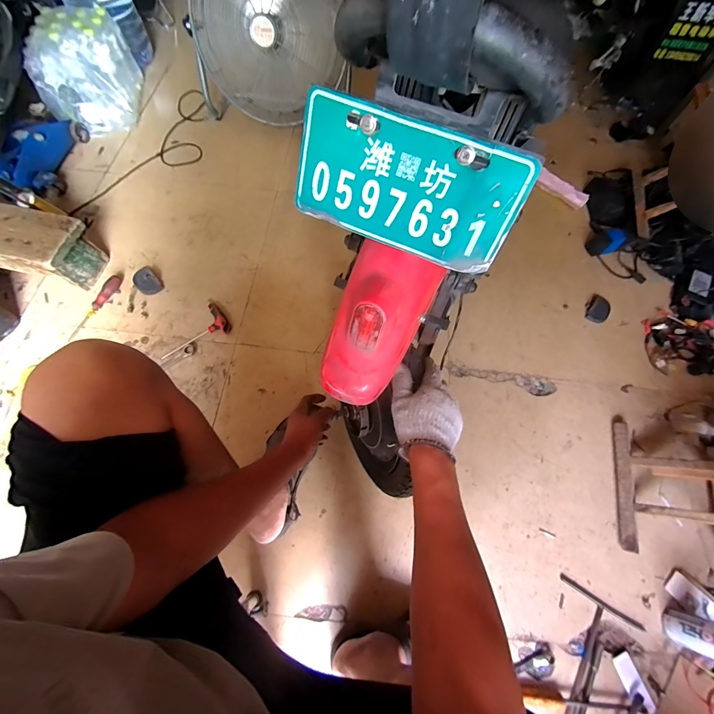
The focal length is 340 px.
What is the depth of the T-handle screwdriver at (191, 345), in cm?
91.5
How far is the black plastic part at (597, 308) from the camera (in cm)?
103.1
